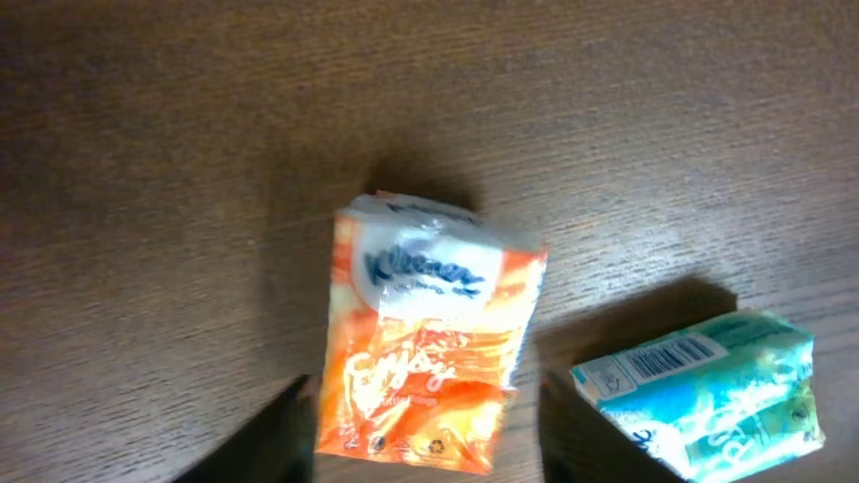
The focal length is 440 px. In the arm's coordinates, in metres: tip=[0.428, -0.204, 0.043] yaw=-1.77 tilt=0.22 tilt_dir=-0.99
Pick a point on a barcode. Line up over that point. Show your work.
Barcode: at (654, 361)
Where the gripper would land: (414, 345)
Error right in the image ≈ 0.085 m
Error up in the image ≈ -0.023 m
Image right, in the arm's axes = (cos(yaw), sin(yaw)) = (cos(-1.77), sin(-1.77)) = (-0.198, -0.980)
Image up, in the arm's axes = (-sin(yaw), cos(yaw)) = (0.980, -0.198)
Move = error right × image right + error up × image up = 0.085 × (-0.198, -0.980) + (-0.023) × (0.980, -0.198) = (-0.039, -0.079) m
Goal = tip + move = (0.428, -0.204) + (-0.039, -0.079) = (0.389, -0.283) m
Length of the move = √((-0.039)² + (-0.079)²) = 0.088 m
Lined up before the move (within 0.02 m)? 0.088 ≥ 0.02, so no
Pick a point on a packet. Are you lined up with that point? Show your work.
Packet: at (436, 275)
Where the gripper would land: (414, 345)
Error right in the image ≈ 0.006 m
Error up in the image ≈ 0.021 m
Image right, in the arm's axes = (cos(yaw), sin(yaw)) = (cos(-1.77), sin(-1.77)) = (-0.198, -0.980)
Image up, in the arm's axes = (-sin(yaw), cos(yaw)) = (0.980, -0.198)
Move = error right × image right + error up × image up = 0.006 × (-0.198, -0.980) + 0.021 × (0.980, -0.198) = (0.019, -0.010) m
Goal = tip + move = (0.428, -0.204) + (0.019, -0.010) = (0.447, -0.214) m
Length of the move = √(0.019² + (-0.010)²) = 0.021 m
Lined up (within 0.02 m)? 0.021 ≥ 0.02, so no
